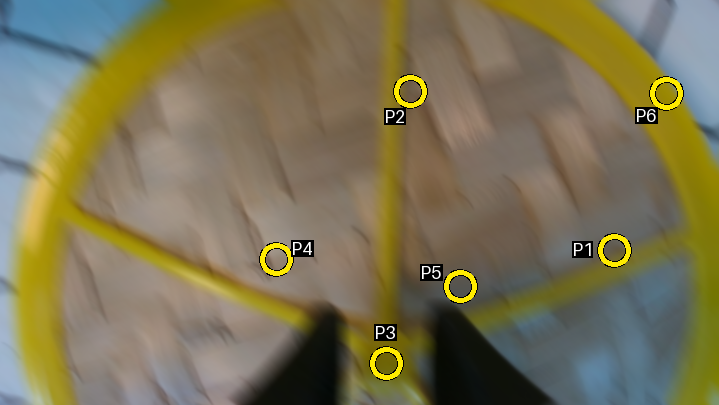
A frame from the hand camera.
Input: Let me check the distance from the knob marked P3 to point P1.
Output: Taking depth into account, the knob marked P3 and point P1 are 2.9 in apart.
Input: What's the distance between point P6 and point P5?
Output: The distance of point P6 from point P5 is about 3.3 in.
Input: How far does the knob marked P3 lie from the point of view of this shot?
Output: The camera is separated from the knob marked P3 by 5.1 in.
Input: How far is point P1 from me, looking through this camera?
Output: Relative to the camera, point P1 sits at a depth of 5.8 in.
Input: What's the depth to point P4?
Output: Judging by eye, point P4 is 5.5 in from the camera.
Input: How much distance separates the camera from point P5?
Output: The depth of point P5 is 5.5 in.
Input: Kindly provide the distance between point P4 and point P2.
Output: distance from point P4 to point P2 is roughly 2.3 in
